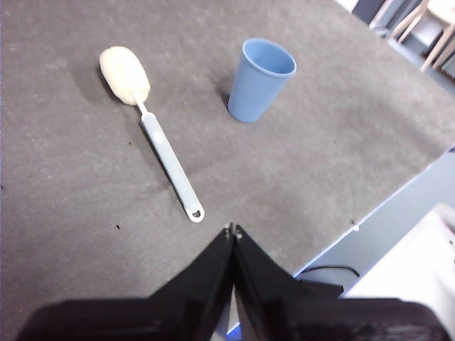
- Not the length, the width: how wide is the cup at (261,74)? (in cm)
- Something like 6.9cm.
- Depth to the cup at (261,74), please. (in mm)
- Roughly 431mm.
